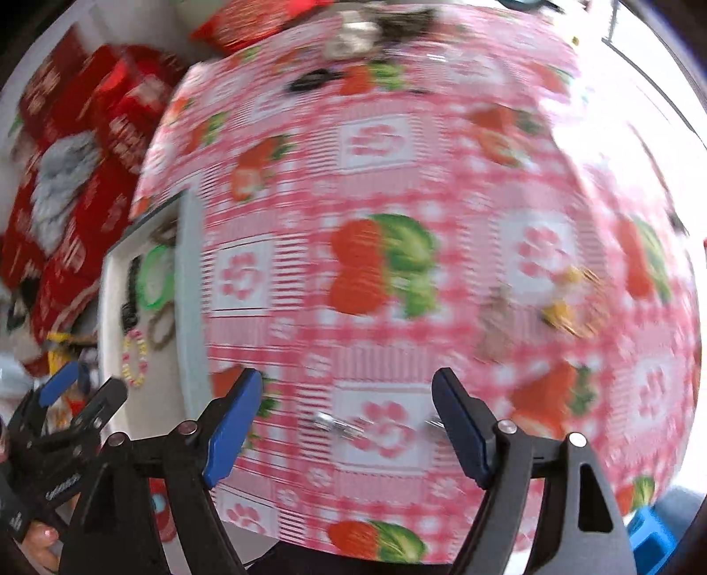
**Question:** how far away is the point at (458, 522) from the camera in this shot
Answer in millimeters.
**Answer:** 145 mm

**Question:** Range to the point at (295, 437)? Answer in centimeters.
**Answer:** 19.7 cm

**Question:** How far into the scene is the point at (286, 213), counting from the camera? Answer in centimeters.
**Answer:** 23.3 cm

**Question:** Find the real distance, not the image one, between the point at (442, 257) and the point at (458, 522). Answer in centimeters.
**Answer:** 20.7 cm

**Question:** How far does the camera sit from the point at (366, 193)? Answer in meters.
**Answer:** 0.214 m

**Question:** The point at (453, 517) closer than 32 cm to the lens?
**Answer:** Yes

